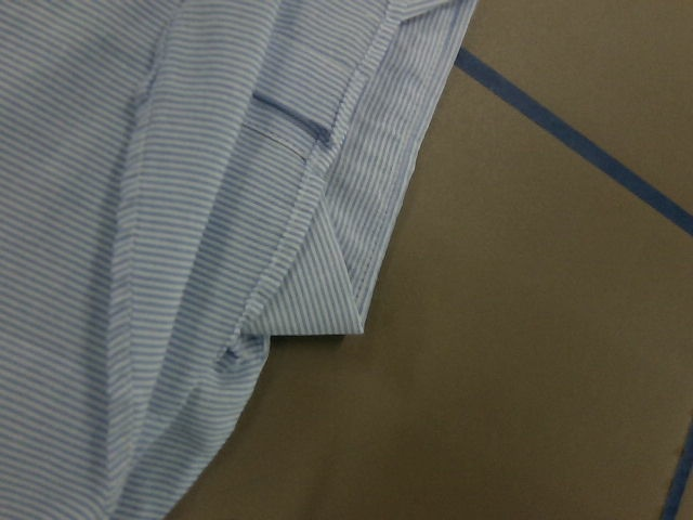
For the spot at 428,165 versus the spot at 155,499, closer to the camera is the spot at 155,499.
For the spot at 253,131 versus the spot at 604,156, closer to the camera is the spot at 253,131.
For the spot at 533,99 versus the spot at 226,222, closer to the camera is the spot at 226,222.
